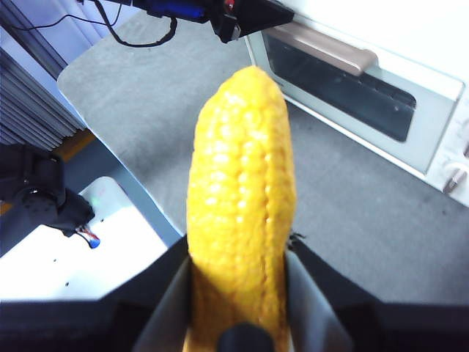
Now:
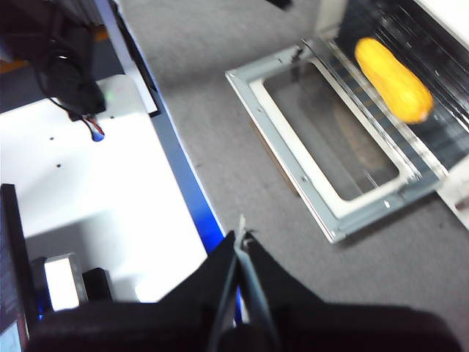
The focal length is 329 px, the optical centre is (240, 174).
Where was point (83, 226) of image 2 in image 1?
hidden
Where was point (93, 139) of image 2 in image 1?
[91, 247]
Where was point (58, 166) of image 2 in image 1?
[67, 284]
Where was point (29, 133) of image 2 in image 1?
[34, 263]
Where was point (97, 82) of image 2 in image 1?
[81, 193]
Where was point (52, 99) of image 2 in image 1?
[43, 225]
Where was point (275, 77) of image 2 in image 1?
hidden
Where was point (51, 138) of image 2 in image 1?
[54, 260]
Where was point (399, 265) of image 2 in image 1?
[415, 267]
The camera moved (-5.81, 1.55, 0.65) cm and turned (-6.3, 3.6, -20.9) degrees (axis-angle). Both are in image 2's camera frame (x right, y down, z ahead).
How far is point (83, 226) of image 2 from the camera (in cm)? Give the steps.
In image 1: hidden, so can't triangulate
Depth ≈ 43.2 cm
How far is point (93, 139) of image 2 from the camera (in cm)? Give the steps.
In image 1: (91, 247)
Lens distortion: small
Corrected for the turn = (91, 247) rotated by (6.3, -3.6, 20.9) degrees = (57, 150)
Parallax in x = 57 - 93 = -36 px
Pixels from centre = 57 - 240 = -183 px
Depth = (focal length * move right - pixels from centre * move ahead) / parallax = (329 * (-5.81) - (-183) * 0.65) / (-36) = (-1911.49 - (-118.95)) / (-36) = -1792.54 / (-36) = 49.8 cm
